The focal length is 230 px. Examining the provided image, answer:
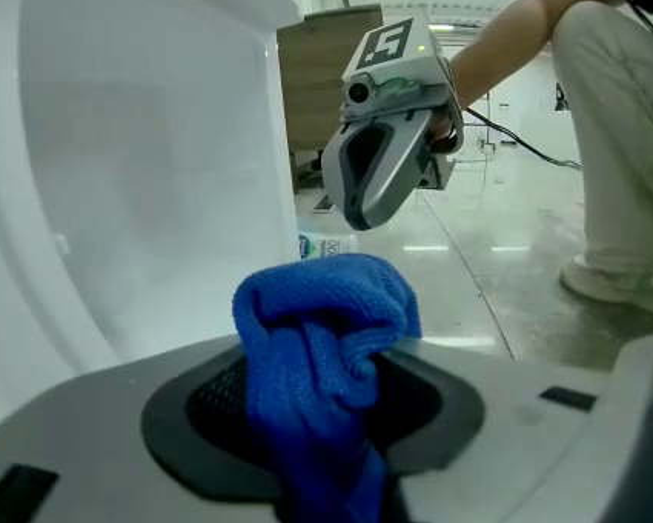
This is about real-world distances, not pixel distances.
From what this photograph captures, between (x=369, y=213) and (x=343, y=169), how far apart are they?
0.05 metres

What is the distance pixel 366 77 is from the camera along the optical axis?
0.511ft

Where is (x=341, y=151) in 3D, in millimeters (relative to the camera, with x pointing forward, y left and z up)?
(175, -14, 89)

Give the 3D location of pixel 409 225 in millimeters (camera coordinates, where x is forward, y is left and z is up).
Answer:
(620, -229, 94)

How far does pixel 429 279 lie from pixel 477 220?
362 millimetres

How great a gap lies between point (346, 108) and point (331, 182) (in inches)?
3.37

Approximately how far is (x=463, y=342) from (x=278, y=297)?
0.30 meters

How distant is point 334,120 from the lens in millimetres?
785

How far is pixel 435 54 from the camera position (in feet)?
0.40

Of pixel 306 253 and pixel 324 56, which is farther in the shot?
pixel 324 56

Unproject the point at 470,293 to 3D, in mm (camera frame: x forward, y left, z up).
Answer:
(369, -242, -60)

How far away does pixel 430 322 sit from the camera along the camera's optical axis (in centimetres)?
32.7

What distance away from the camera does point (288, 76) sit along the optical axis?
71.4 centimetres

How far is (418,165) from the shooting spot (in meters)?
0.15

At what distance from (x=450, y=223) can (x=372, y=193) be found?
57.4 cm

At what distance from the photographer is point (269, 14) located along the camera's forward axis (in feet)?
0.48

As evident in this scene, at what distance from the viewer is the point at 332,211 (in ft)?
2.44

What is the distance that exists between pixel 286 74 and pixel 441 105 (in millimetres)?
865

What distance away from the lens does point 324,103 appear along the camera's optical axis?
75.4 centimetres
